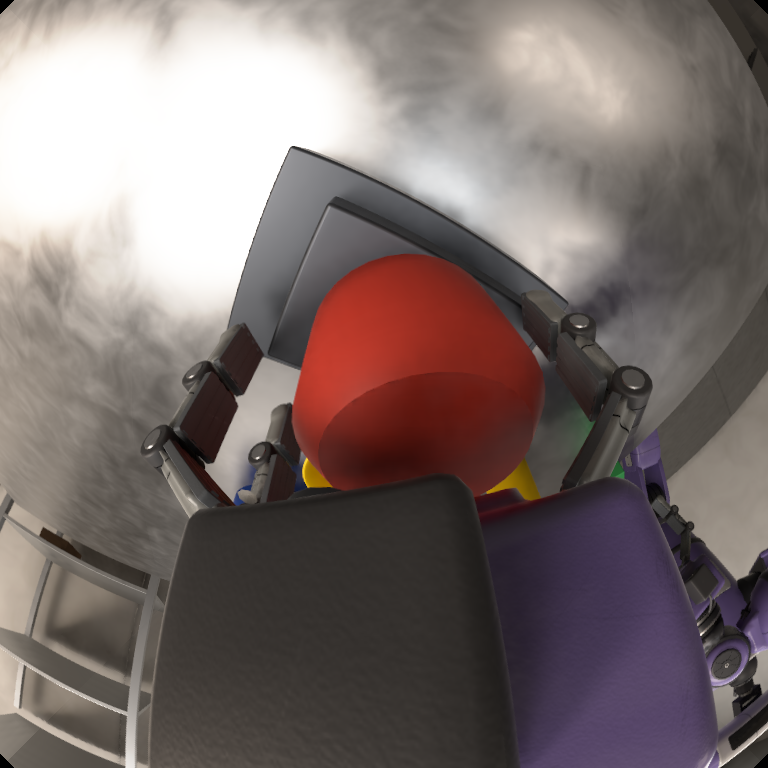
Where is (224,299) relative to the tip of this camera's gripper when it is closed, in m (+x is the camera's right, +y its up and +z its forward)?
(-0.122, 0.043, 0.058)

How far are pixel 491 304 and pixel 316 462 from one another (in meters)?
0.08

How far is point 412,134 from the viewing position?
5.92 inches

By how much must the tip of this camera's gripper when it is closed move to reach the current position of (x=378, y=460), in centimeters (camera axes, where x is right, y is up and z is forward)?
(-0.6, -4.3, -5.5)

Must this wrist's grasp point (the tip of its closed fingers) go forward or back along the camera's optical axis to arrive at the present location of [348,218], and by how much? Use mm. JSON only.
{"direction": "back", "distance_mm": 40}

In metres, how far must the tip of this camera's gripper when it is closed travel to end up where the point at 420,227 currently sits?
0.06

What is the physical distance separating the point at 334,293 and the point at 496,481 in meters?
0.10

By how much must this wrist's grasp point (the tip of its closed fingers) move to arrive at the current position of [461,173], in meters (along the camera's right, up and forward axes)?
(0.044, 0.112, 0.014)

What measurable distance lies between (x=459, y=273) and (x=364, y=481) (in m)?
0.08

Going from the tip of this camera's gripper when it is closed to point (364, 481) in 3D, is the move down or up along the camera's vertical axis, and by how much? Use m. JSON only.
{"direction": "down", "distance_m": 0.052}

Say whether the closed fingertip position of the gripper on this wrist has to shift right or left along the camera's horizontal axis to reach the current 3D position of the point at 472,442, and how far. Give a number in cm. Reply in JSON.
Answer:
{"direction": "right", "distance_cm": 2.3}

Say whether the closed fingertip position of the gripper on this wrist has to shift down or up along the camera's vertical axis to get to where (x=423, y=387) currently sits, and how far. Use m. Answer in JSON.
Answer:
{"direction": "down", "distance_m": 0.020}

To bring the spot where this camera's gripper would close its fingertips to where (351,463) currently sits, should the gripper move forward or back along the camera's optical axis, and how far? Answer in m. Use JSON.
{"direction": "back", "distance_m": 0.054}

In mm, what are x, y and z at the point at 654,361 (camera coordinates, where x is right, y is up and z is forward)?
(304, 25, 270)

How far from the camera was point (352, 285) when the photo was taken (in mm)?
112

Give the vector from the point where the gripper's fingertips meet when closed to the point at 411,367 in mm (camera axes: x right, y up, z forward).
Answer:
(2, -15, -75)

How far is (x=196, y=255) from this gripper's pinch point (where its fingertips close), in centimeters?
15.8

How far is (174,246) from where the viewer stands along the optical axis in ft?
0.59

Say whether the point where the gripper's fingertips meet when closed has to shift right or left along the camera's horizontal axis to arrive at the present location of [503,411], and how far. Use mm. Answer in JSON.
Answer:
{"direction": "right", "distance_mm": 30}

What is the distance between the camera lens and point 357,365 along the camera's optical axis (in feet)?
0.27
